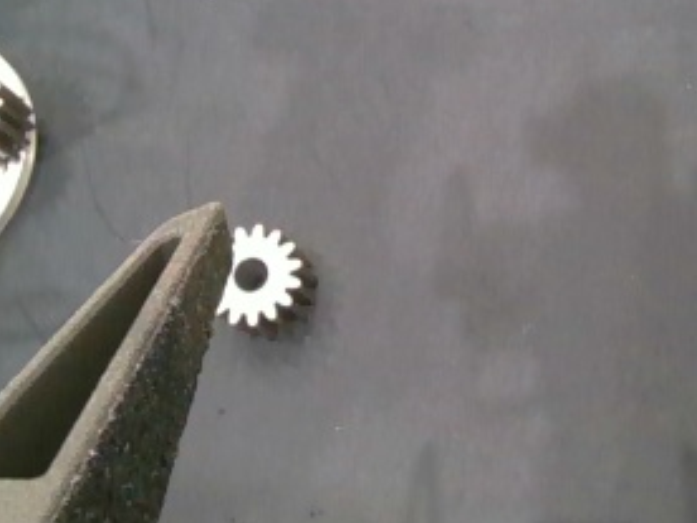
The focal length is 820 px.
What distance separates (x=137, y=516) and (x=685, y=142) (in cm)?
31.3

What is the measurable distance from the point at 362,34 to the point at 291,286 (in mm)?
134

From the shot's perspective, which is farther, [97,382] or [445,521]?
[445,521]

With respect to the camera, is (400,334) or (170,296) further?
(400,334)

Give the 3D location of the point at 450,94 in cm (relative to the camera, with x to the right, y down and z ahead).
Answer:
(4.8, -7.7, 37.5)

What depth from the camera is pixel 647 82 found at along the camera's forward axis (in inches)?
13.95

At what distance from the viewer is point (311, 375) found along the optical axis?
0.353m

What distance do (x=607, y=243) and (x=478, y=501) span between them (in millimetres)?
120

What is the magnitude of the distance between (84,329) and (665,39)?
1.084 ft

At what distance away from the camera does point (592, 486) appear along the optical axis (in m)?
0.313

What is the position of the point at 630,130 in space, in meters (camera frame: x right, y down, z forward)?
(0.125, -0.058, 0.350)

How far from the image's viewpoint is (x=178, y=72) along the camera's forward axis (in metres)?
0.411

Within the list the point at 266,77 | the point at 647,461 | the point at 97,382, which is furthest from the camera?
the point at 266,77

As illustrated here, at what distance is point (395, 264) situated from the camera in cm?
35.8

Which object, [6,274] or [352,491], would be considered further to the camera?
[6,274]

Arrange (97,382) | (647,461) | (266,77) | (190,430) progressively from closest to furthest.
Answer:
(97,382)
(647,461)
(190,430)
(266,77)

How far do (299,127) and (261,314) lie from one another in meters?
0.096

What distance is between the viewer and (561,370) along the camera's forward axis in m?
0.328

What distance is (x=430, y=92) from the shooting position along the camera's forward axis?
1.238 ft

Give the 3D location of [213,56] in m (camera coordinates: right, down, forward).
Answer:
(-0.063, -0.098, 0.408)

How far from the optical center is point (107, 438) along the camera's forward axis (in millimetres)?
87

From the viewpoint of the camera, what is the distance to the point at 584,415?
321 millimetres

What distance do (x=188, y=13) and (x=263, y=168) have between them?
95mm
